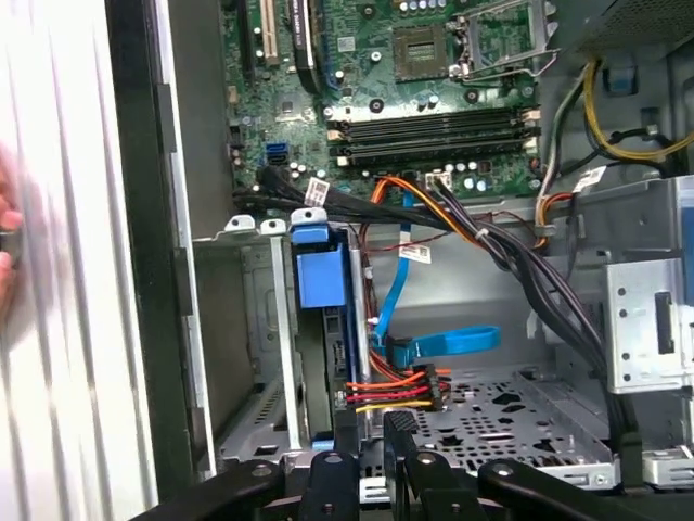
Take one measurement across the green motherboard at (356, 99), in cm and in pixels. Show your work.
True span ≈ 24.6 cm
Endpoints: (228, 99), (537, 99)
Apparent span = 537 - 228 = 309 px
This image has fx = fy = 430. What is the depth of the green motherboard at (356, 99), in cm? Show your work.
Distance = focal length × true span / apparent span = 430 × 24.6 / 309 = 34.2 cm
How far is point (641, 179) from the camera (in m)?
0.336
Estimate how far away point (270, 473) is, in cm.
10.5
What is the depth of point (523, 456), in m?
0.231
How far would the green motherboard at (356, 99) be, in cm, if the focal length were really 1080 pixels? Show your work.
Distance = focal length × true span / apparent span = 1080 × 24.6 / 309 = 86.0 cm
